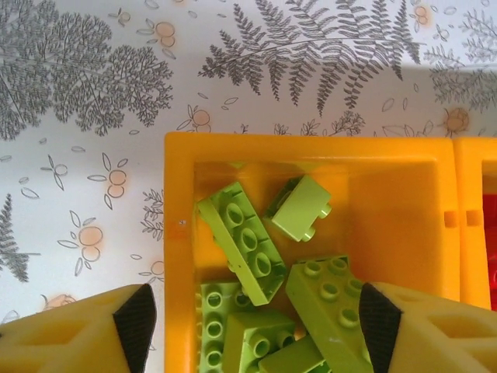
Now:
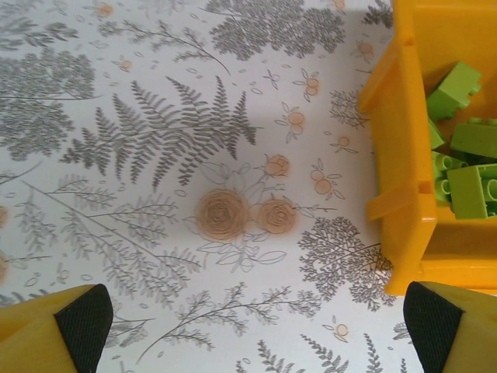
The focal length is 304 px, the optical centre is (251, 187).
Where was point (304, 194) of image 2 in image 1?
hidden
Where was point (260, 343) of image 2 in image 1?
out of view
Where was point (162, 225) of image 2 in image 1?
out of view
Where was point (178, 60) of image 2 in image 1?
out of view
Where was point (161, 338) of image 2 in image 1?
out of view
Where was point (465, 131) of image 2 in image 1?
[297, 288]
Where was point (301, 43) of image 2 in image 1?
[104, 108]
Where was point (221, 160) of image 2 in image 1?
out of view
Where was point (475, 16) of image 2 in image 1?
[300, 162]
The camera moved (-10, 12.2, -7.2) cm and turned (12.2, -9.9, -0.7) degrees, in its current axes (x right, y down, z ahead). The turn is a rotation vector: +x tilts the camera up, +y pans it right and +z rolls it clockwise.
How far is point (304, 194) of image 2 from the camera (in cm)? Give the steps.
In image 1: hidden, so can't triangulate
Estimated depth ≈ 23.3 cm
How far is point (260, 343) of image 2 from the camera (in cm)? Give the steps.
In image 1: out of view, so can't triangulate
Estimated depth ≈ 20.5 cm
